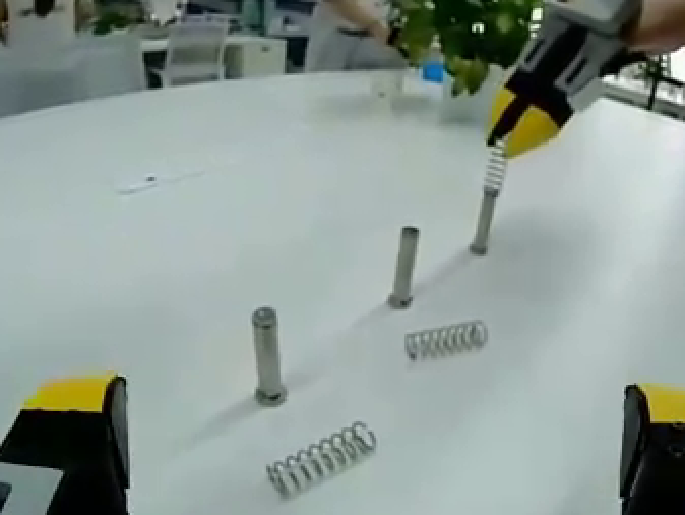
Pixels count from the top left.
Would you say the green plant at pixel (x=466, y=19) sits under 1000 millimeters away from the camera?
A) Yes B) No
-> A
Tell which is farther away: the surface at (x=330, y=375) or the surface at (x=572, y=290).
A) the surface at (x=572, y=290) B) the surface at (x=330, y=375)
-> A
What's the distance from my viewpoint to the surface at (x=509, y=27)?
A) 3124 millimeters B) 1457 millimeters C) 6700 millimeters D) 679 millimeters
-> D
